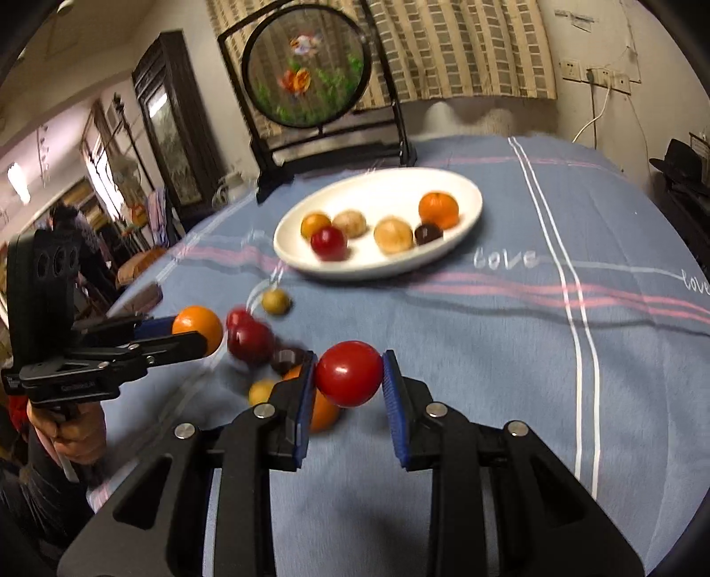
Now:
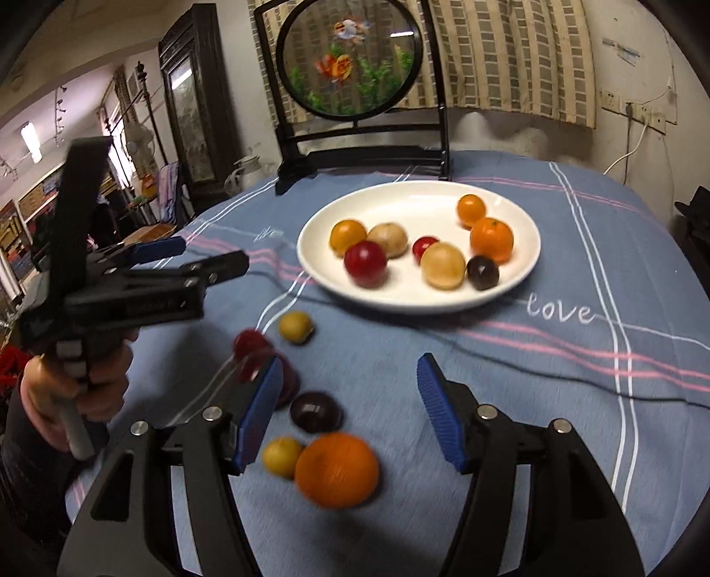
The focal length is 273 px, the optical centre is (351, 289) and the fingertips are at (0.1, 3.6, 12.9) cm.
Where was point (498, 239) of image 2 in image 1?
[441, 207]
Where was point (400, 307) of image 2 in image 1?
[359, 274]
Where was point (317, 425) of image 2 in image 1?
[291, 366]
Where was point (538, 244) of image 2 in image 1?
[479, 206]
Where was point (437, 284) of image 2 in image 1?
[388, 251]
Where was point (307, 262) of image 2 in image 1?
[283, 251]
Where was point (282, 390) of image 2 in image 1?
[263, 349]
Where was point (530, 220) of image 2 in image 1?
[474, 187]
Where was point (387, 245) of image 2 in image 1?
[347, 227]
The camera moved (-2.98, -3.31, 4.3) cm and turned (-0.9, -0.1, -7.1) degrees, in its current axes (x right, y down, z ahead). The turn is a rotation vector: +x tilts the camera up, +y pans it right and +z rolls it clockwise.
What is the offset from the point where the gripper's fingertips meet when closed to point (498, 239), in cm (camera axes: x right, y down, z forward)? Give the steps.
Match in image 1: (441, 207)
Lens distortion: too large to triangulate
Depth by eye ≈ 22.3 cm
Right of the camera ≈ 13.5 cm
Down from the camera ≈ -4.7 cm
From the fingertips = (right, down, depth) - fingertips = (13.5, -4.7, 22.3) - (0.1, 3.6, 12.9) = (13.4, -8.3, 9.4) cm
Between the fingers? no
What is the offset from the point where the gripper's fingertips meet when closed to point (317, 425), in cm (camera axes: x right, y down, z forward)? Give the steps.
Match in image 1: (291, 366)
Lens distortion: too large to triangulate
Depth by eye ≈ 14.7 cm
Right of the camera ≈ -2.0 cm
Down from the camera ≈ 8.0 cm
From the fingertips = (right, down, depth) - fingertips = (-2.0, 8.0, 14.7) - (0.1, 3.6, 12.9) = (-2.1, 4.4, 1.8) cm
Between the fingers? no
